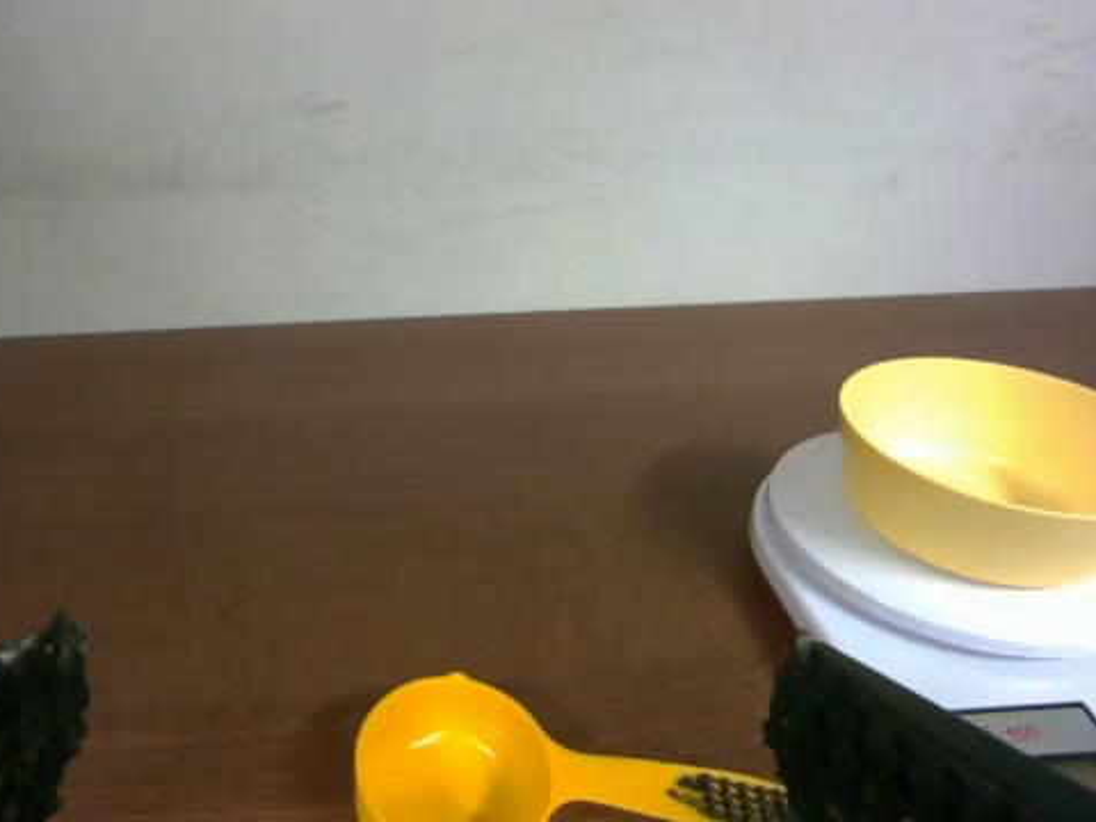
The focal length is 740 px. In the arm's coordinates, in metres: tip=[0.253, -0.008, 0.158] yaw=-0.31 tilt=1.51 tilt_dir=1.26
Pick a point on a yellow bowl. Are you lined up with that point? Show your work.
Yellow bowl: at (1005, 469)
Spot straight below the gripper: below the picture
Offset right in the picture ~ 0.256 m
Offset up in the picture ~ 0.216 m
Picture right, in the arm's axes = (cos(yaw), sin(yaw)) = (cos(-0.31), sin(-0.31)) = (0.952, -0.305)
Picture up, in the arm's axes = (-sin(yaw), cos(yaw)) = (0.305, 0.952)
Move = offset right * picture right + offset up * picture up = 0.256 * (0.952, -0.305) + 0.216 * (0.305, 0.952) = (0.310, 0.128) m
New position = tip + move = (0.253, -0.008) + (0.310, 0.128) = (0.563, 0.120) m
Length of the move = sqrt(0.310**2 + 0.128**2) = 0.335 m
Lined up (within 0.02 m)? 0.335 >= 0.02, so no
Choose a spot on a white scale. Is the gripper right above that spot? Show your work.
White scale: at (1042, 661)
Spot straight below the gripper: below the picture
Offset right in the picture ~ 0.217 m
Offset up in the picture ~ 0.124 m
Picture right, in the arm's axes = (cos(yaw), sin(yaw)) = (cos(-0.31), sin(-0.31)) = (0.952, -0.305)
Picture up, in the arm's axes = (-sin(yaw), cos(yaw)) = (0.305, 0.952)
Move = offset right * picture right + offset up * picture up = 0.217 * (0.952, -0.305) + 0.124 * (0.305, 0.952) = (0.244, 0.052) m
New position = tip + move = (0.253, -0.008) + (0.244, 0.052) = (0.497, 0.044) m
Length of the move = sqrt(0.244**2 + 0.052**2) = 0.249 m
Lined up (within 0.02 m)? 0.249 >= 0.02, so no
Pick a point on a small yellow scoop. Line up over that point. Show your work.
Small yellow scoop: at (457, 761)
Spot straight below the gripper: below the picture
Offset right in the picture ~ 0.000 m
Offset up in the picture ~ 0.096 m
Picture right, in the arm's axes = (cos(yaw), sin(yaw)) = (cos(-0.31), sin(-0.31)) = (0.952, -0.305)
Picture up, in the arm's axes = (-sin(yaw), cos(yaw)) = (0.305, 0.952)
Move = offset right * picture right + offset up * picture up = 0.000 * (0.952, -0.305) + 0.096 * (0.305, 0.952) = (0.029, 0.091) m
New position = tip + move = (0.253, -0.008) + (0.029, 0.091) = (0.282, 0.083) m
Length of the move = sqrt(0.029**2 + 0.091**2) = 0.096 m
Already lined up (within 0.02 m)? 0.096 >= 0.02, so no
